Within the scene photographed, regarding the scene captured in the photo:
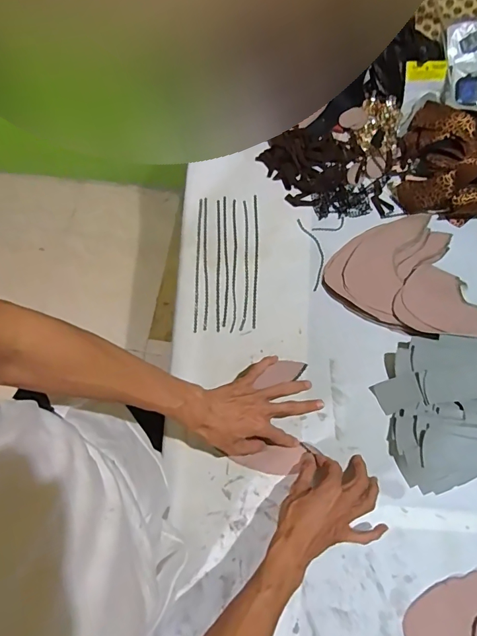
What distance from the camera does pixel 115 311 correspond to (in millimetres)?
1609

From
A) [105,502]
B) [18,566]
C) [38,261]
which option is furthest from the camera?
[38,261]

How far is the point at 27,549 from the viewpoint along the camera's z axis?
0.263 metres

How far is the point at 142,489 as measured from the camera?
1.614 ft

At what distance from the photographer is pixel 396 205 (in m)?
0.679

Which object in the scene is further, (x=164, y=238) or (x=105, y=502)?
(x=164, y=238)

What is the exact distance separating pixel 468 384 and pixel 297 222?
1.212 ft

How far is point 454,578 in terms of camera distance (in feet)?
1.788

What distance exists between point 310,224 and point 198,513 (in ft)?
1.609

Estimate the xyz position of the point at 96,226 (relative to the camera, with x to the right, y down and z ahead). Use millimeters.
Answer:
(-568, -372, 1638)

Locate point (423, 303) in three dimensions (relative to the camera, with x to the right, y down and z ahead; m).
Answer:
(0.294, -0.024, 0.619)

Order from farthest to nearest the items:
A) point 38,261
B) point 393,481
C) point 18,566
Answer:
point 38,261, point 393,481, point 18,566

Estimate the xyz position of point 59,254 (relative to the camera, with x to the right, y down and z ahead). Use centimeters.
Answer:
(-70.6, -25.5, 163.4)

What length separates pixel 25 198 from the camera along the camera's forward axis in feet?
5.295

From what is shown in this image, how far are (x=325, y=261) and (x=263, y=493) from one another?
1.233 feet

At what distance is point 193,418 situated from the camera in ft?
1.639

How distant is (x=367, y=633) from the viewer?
0.542m

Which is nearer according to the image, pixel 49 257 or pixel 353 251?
pixel 353 251

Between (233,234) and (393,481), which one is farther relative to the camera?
(233,234)

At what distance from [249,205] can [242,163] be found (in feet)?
0.264

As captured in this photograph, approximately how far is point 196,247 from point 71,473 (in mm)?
427

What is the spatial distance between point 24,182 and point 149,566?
1.633 m

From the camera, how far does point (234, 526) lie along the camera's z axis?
0.590 m
